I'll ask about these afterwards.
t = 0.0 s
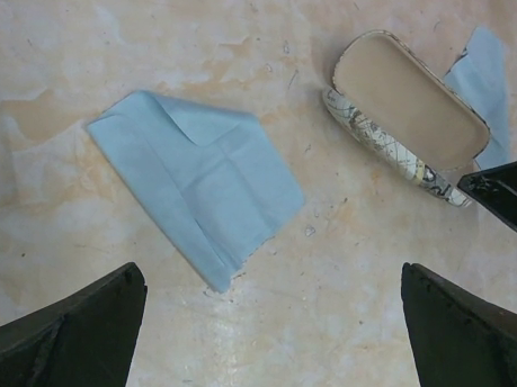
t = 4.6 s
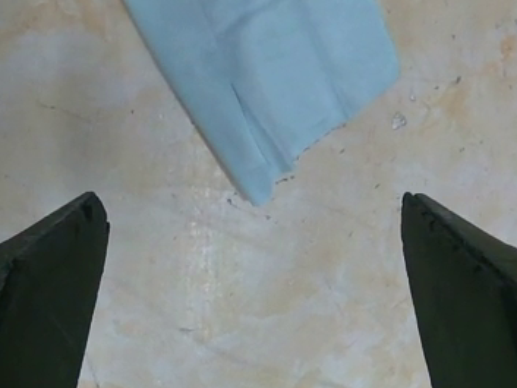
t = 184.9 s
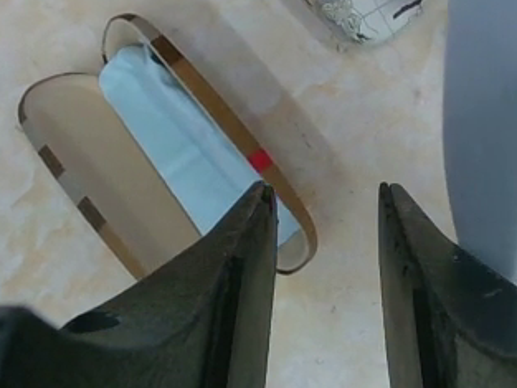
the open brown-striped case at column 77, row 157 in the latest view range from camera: 33.4 cm
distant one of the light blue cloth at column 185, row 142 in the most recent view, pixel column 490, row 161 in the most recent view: the light blue cloth at column 185, row 142 in the most recent view
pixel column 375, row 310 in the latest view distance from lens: 35.5 cm
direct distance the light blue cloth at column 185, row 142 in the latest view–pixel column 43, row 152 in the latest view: 7.1 cm
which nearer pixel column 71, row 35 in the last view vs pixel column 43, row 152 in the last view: pixel column 43, row 152 in the last view
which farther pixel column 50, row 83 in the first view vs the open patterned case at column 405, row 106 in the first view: the open patterned case at column 405, row 106 in the first view
